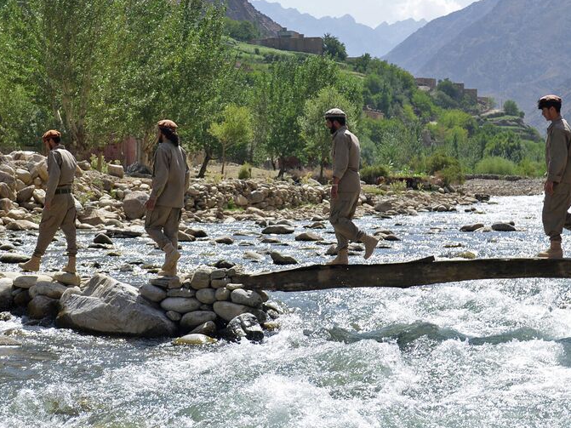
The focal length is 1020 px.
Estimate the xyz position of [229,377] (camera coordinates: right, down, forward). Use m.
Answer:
(-0.60, 1.71, 10.64)

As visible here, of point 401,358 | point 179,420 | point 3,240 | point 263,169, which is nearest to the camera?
point 179,420

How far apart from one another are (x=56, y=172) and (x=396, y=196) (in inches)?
1448

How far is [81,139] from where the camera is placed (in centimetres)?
3850

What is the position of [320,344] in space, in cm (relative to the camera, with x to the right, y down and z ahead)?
(42, 159, 1252)

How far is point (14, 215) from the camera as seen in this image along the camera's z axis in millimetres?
25751

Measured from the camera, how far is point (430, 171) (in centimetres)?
7299

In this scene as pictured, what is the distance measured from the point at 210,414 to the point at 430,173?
208 ft

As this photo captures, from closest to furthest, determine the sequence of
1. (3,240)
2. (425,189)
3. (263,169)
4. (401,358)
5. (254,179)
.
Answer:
(401,358) < (3,240) < (254,179) < (425,189) < (263,169)

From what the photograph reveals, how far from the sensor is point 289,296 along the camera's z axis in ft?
52.1

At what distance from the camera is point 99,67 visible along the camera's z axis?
37681 millimetres

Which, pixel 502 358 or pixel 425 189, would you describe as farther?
pixel 425 189

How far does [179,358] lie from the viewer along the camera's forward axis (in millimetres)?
11619

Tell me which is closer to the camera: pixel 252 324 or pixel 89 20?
pixel 252 324

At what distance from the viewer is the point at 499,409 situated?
9588 millimetres

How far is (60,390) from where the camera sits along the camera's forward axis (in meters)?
9.84

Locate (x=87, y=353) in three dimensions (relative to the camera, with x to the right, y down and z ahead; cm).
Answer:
(-233, 164, 1183)

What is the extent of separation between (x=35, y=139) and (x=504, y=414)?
3334 centimetres

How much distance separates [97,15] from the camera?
3724cm

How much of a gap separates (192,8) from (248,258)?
30.6 metres

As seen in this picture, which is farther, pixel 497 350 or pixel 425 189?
pixel 425 189

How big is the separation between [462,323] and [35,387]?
6242 millimetres

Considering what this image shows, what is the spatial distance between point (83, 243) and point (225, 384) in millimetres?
12805
